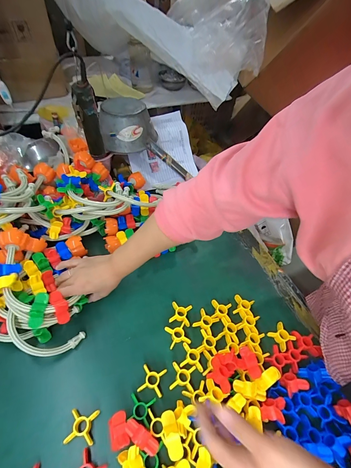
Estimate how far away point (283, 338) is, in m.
0.471
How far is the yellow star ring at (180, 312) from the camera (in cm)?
48.9
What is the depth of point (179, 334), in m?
0.453
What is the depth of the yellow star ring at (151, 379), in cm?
40.9
